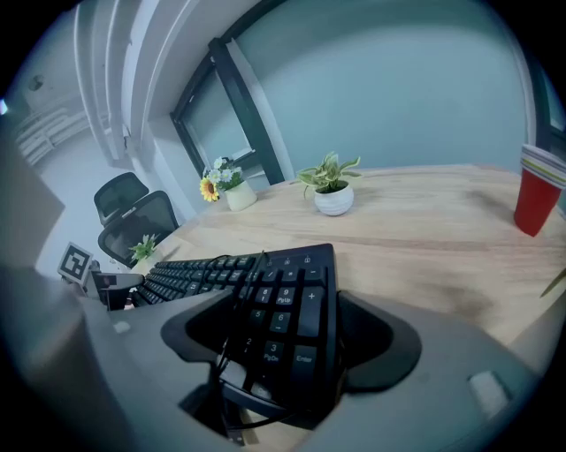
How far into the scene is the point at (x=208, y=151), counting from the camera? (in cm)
approx. 114.2 centimeters
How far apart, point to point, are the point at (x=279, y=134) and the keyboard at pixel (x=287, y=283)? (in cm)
approx. 88.6 centimeters
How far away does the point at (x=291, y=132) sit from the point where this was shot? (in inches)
approx. 27.6 inches
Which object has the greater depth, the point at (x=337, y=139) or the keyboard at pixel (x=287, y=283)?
the point at (x=337, y=139)
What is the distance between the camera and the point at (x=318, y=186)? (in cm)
approx. 19.2 centimeters
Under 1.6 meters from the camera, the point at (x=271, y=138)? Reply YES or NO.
YES
